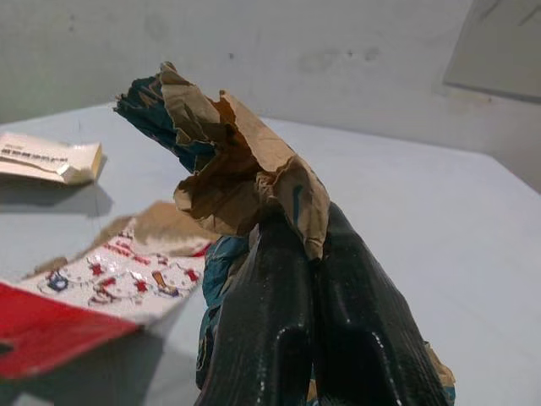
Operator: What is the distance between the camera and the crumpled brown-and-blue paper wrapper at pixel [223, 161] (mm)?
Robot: 90 mm
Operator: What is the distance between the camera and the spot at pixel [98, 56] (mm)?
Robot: 816 mm
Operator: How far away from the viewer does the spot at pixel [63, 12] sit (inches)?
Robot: 31.6 in
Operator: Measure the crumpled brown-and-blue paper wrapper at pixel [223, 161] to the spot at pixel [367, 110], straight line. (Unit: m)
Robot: 0.777 m
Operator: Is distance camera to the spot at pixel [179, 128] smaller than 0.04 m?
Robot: No
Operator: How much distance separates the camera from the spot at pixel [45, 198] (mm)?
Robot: 296 mm
